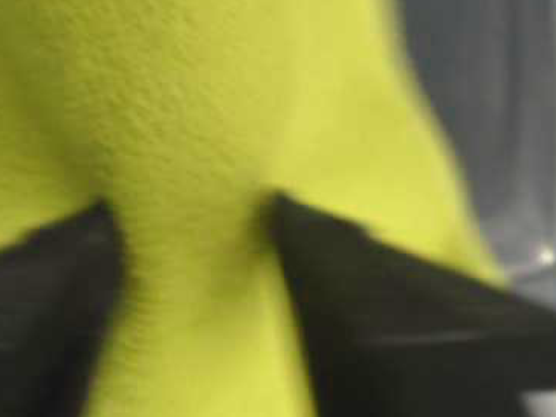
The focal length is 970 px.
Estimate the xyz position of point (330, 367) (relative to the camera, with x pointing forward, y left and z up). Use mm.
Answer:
(133, -7, -21)

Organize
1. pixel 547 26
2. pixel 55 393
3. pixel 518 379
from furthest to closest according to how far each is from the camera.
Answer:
pixel 547 26, pixel 55 393, pixel 518 379

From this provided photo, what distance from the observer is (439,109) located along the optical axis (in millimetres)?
293

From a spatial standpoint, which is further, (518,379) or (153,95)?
(153,95)

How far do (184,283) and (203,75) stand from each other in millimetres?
37

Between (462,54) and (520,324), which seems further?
(462,54)

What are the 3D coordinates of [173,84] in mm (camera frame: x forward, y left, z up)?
(155, 17, 20)

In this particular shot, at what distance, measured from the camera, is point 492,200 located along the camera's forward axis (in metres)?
0.297

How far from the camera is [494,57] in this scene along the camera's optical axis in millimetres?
291

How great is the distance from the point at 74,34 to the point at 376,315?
6.9 cm

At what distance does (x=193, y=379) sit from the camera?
17.9cm

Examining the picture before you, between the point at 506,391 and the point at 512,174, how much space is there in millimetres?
211

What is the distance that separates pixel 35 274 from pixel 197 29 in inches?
2.01

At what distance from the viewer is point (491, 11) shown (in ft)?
0.948

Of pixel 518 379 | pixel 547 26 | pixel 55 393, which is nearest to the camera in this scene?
pixel 518 379

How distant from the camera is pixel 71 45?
6.04 inches

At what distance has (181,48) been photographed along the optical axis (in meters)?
0.154

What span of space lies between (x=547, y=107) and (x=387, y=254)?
177 millimetres

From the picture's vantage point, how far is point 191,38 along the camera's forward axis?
15.5 cm

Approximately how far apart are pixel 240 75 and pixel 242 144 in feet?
0.038

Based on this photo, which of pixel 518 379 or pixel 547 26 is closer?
pixel 518 379

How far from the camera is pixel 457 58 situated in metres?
0.291

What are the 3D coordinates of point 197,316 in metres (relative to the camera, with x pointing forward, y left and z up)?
(0.174, 0.014, -0.019)
